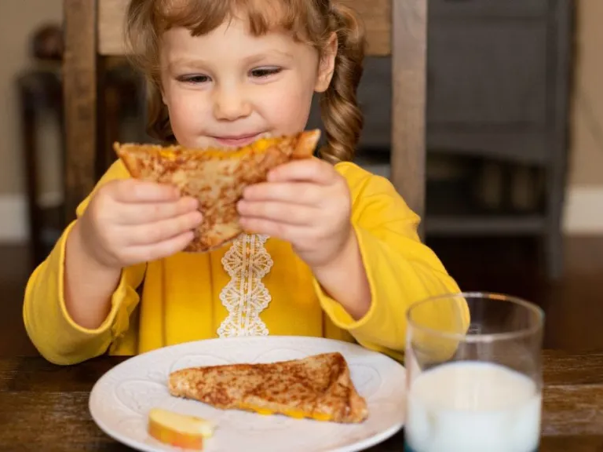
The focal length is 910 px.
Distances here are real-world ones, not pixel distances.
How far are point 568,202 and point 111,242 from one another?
9.97 ft

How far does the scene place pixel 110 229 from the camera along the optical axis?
0.77 metres

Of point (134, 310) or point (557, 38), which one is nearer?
point (134, 310)

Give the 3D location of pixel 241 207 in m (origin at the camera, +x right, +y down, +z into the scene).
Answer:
(-0.05, -0.02, 0.76)

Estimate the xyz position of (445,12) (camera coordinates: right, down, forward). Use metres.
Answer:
(0.46, -0.69, 2.92)

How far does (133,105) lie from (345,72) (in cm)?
223

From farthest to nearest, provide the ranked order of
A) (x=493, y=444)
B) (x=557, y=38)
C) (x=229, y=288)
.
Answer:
(x=557, y=38)
(x=229, y=288)
(x=493, y=444)

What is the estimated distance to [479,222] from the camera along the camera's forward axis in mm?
3214

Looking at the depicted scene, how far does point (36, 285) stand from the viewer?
93cm

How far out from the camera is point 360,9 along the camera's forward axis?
1.16 meters

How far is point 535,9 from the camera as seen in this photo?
293cm

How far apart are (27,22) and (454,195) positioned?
1732 millimetres

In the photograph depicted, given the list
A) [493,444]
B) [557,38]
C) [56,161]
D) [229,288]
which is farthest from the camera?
[56,161]

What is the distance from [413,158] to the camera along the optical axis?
3.76 ft

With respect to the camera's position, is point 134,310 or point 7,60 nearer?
point 134,310

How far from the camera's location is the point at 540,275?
3054 millimetres

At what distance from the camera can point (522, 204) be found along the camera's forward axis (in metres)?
3.64

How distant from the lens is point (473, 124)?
303cm

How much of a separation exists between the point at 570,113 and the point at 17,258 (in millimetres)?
2080

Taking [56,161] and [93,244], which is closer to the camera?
[93,244]

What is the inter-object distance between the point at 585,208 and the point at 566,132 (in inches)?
24.4

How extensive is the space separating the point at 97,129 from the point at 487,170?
265 cm

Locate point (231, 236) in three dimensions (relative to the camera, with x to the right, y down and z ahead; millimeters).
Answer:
(-63, 9, 816)
